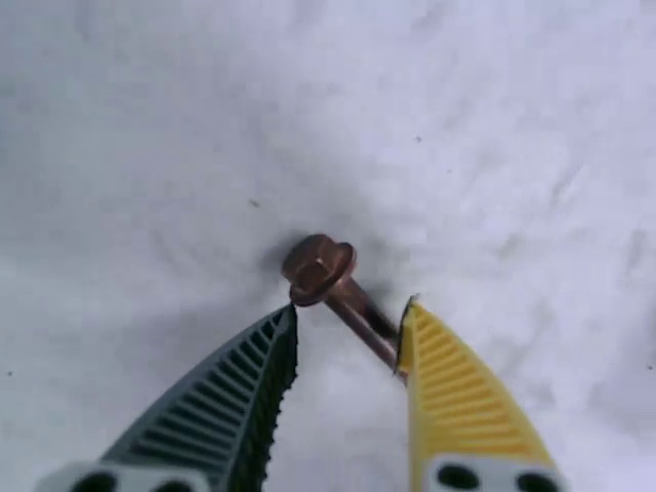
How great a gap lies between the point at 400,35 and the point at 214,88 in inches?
1.79

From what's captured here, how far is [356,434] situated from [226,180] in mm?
94

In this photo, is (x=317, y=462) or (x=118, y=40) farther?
(x=317, y=462)

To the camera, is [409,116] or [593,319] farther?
[593,319]

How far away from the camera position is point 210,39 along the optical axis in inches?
4.16

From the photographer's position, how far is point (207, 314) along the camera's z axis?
0.132m

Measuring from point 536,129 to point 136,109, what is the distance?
0.329ft

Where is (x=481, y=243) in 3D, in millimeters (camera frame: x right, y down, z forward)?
(44, -1, 132)

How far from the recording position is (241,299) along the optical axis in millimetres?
131

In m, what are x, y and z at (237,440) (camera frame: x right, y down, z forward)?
(-0.016, 0.035, 0.082)

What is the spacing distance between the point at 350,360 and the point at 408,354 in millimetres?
35

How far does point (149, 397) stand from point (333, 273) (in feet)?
0.239

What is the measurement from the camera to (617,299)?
5.68 inches

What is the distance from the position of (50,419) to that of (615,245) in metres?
0.176

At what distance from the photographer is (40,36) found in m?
0.102

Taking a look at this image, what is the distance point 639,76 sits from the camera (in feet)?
0.389

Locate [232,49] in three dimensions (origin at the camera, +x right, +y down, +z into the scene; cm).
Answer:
(-2.2, -4.5, 10.7)

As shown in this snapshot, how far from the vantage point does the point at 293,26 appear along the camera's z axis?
10.6cm

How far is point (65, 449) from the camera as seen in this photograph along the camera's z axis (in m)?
0.144

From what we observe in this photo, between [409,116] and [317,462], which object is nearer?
[409,116]

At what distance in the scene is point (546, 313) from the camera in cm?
14.4
